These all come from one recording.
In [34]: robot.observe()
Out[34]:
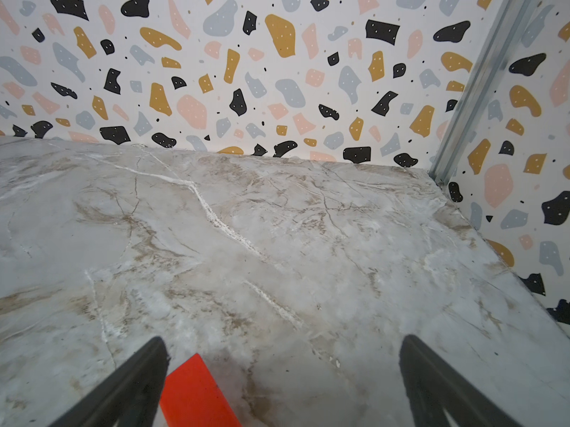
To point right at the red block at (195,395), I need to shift 2.0 in to the left and 2.6 in down.
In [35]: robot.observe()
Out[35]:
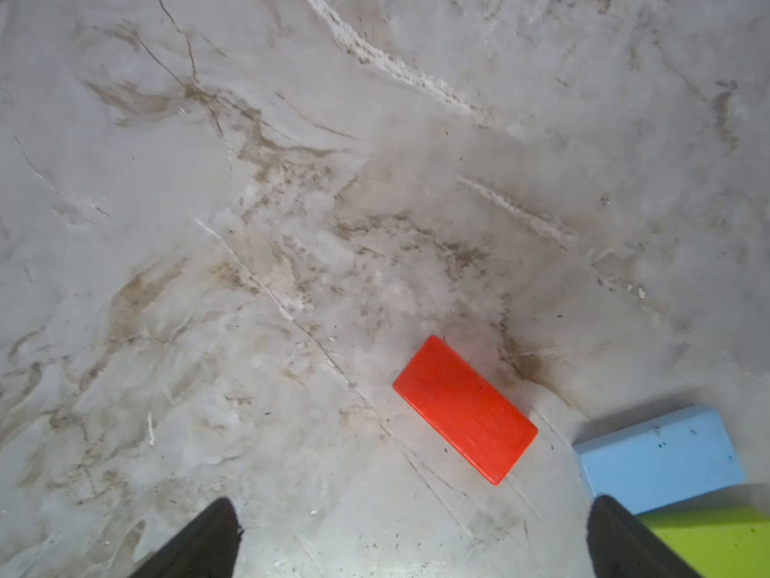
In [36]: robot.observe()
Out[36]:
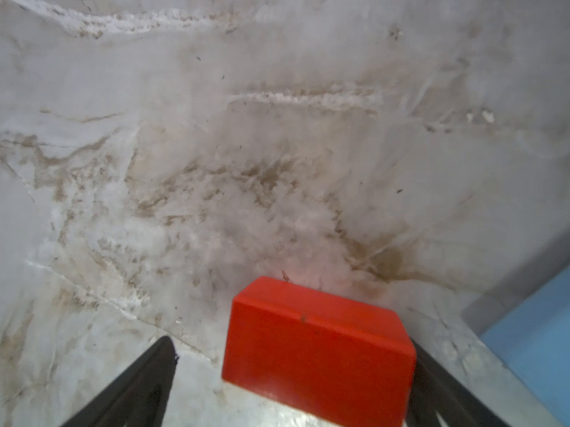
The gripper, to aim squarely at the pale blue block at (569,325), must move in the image up.
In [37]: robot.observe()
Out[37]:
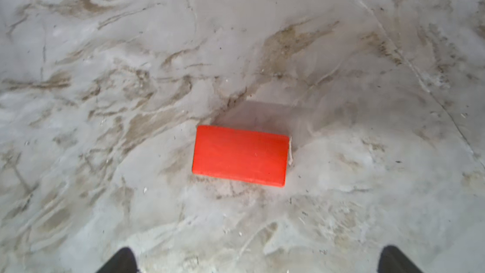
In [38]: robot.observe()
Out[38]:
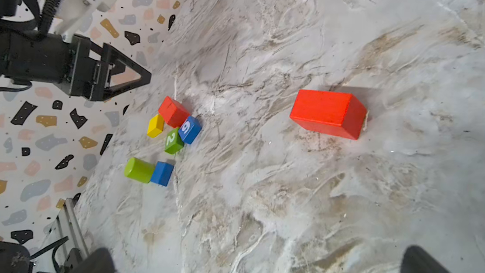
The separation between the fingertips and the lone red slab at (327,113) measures 6.8 in.
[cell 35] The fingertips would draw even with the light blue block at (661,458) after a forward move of 2.0 in.
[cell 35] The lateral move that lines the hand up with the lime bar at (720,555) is 5.0 in to the right.
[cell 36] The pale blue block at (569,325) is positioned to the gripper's right.
